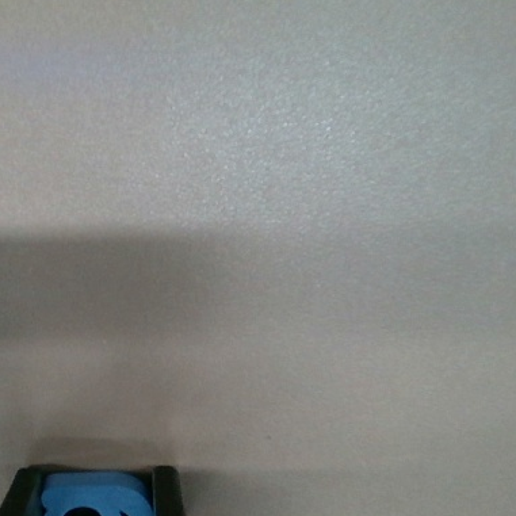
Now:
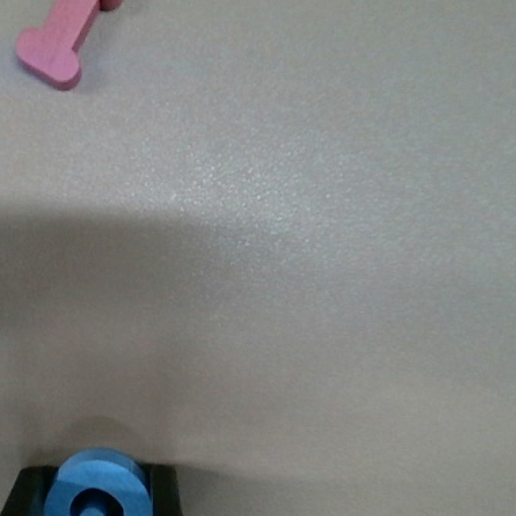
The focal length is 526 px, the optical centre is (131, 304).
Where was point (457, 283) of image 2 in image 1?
out of view
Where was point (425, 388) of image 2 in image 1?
out of view
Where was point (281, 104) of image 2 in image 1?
out of view
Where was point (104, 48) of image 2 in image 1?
out of view
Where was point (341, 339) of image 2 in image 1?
out of view
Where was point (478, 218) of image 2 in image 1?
out of view
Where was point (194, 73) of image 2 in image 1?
out of view
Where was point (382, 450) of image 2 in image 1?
out of view
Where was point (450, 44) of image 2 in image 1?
out of view
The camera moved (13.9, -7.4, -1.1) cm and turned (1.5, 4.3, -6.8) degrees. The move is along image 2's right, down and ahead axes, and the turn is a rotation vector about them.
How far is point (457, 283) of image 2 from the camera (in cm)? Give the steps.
In image 1: out of view, so can't triangulate
Depth by eye ≈ 14.8 cm
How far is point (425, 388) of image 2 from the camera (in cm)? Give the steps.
In image 1: out of view, so can't triangulate
Depth by eye ≈ 15.2 cm
